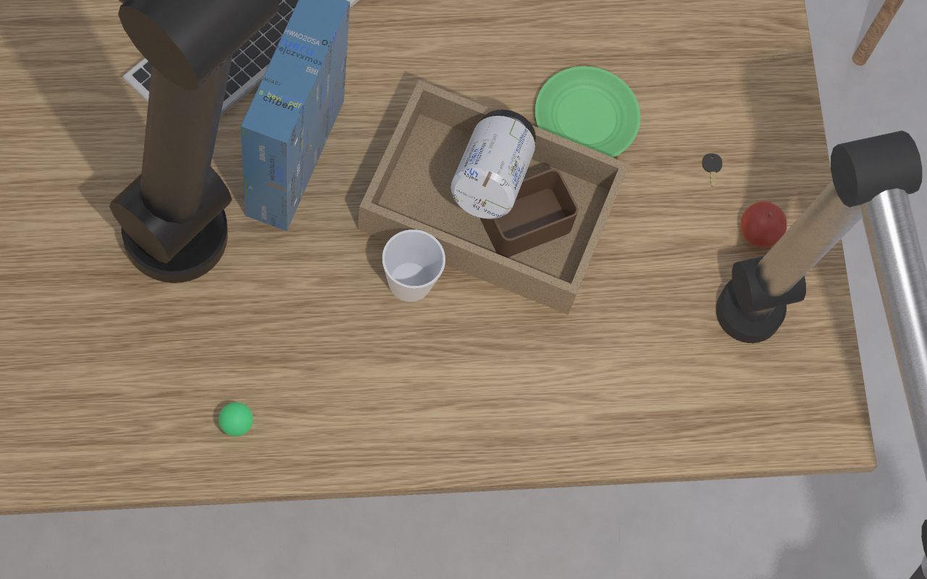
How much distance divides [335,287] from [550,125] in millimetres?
373

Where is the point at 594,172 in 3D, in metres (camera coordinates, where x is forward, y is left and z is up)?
(2.498, -0.174, 0.156)

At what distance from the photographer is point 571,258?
248.6cm

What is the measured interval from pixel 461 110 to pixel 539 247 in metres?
0.208

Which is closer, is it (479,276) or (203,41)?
(203,41)

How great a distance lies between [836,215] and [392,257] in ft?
2.050

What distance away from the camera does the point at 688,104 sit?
2.587m

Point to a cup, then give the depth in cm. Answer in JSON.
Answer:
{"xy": [413, 263], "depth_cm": 246.3}

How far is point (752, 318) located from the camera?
2.432 m

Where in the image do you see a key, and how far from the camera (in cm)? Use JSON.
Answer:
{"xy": [712, 166], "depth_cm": 255.3}

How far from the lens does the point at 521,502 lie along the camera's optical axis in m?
3.164

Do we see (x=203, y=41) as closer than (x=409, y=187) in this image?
Yes

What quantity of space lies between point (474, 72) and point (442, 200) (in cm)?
20.0

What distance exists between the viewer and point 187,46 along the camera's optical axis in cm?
172.8

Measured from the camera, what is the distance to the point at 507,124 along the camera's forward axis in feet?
7.920

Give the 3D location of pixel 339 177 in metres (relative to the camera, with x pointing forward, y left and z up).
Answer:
(2.502, 0.166, 0.149)

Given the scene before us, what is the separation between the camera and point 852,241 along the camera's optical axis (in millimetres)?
3392

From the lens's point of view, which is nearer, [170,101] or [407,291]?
[170,101]

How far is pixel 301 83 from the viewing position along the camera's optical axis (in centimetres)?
224.4
